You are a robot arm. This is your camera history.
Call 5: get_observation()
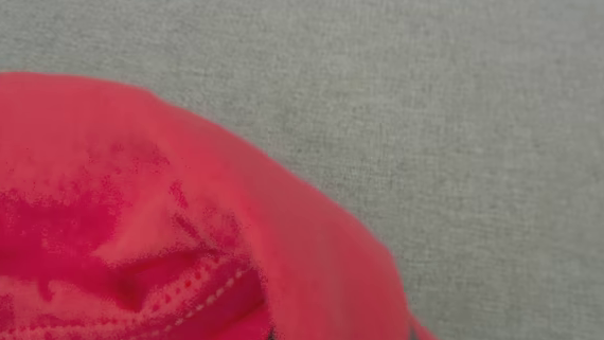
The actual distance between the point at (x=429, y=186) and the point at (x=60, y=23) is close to 18 cm.
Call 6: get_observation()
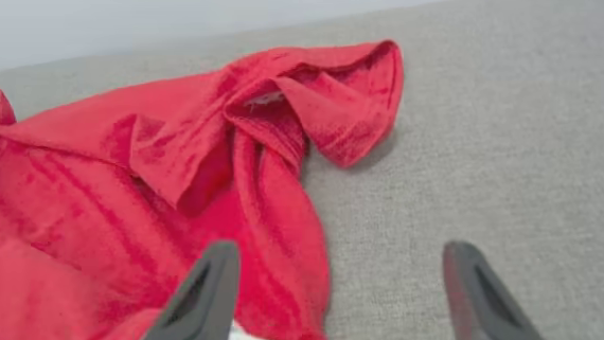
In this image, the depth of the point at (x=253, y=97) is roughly 27 cm.
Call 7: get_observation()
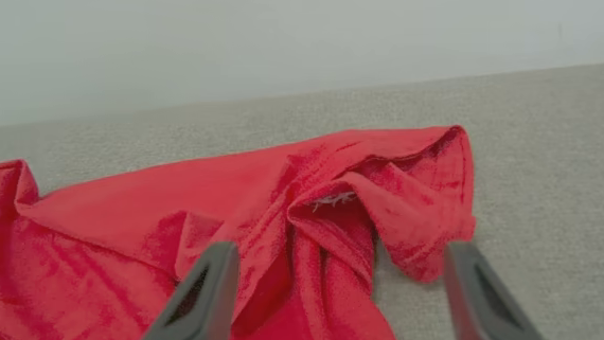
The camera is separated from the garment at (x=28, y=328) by 23 cm.
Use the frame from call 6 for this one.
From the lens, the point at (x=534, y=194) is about 24 cm away.
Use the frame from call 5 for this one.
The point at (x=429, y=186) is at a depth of 20 cm.
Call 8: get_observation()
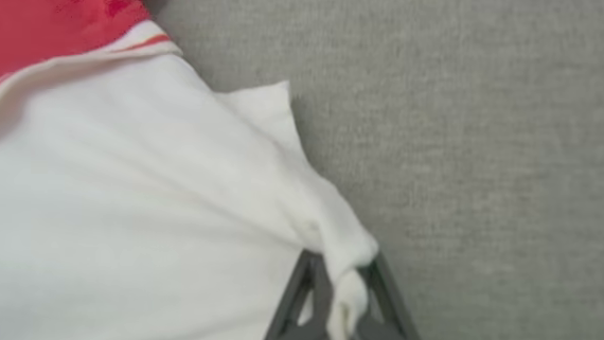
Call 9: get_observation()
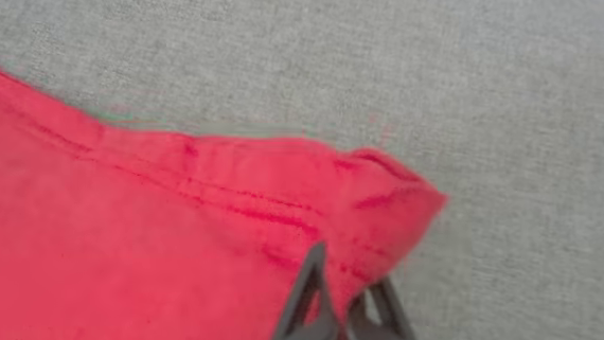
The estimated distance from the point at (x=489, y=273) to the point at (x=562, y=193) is 5 cm.
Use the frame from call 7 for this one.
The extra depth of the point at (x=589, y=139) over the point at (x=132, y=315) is 8 cm.
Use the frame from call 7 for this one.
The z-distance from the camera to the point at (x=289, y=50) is 58 cm.
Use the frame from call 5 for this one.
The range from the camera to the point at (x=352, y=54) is 24 cm.
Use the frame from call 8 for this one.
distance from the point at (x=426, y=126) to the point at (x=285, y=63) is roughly 5 cm
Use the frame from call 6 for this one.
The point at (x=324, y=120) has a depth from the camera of 26 cm.
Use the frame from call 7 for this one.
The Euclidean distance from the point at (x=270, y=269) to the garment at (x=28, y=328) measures 12 cm.
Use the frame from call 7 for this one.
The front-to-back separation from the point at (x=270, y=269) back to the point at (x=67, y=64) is 40 cm.
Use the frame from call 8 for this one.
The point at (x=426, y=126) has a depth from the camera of 16 cm.
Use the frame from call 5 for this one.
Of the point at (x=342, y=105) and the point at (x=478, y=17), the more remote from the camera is the point at (x=478, y=17).
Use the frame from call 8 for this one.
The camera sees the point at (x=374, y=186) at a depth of 16 cm.
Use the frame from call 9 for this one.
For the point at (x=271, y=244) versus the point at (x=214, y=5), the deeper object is the point at (x=214, y=5).
